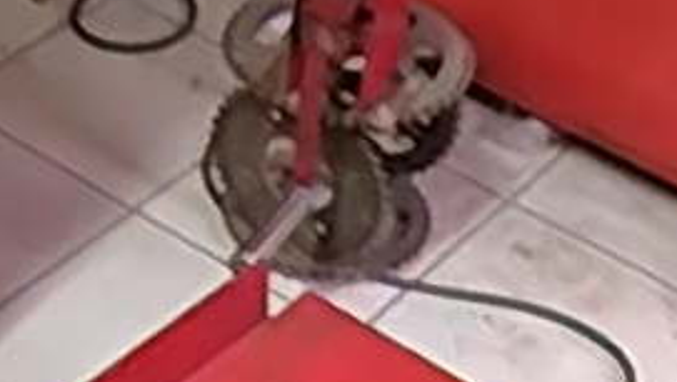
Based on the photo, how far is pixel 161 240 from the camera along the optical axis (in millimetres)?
1263

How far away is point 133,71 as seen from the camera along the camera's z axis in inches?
56.48

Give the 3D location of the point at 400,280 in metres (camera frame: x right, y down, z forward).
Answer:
(0.045, 0.064, 1.243)

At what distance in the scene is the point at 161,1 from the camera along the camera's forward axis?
4.916ft

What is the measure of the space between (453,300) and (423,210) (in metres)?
0.090

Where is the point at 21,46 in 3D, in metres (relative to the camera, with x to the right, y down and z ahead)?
(-0.261, -0.119, 1.443)

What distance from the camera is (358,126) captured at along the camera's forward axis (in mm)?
1118

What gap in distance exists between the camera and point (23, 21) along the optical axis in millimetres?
1463

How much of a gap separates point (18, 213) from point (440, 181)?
31.2 centimetres

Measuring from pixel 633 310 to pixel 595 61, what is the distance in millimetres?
234

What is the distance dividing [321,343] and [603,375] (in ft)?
1.563

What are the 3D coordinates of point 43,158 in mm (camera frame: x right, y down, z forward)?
(-220, -24, 1306)

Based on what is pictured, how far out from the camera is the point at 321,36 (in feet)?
3.565

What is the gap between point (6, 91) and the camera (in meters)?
1.385

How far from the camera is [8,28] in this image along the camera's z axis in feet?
4.755

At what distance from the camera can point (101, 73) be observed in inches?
56.05
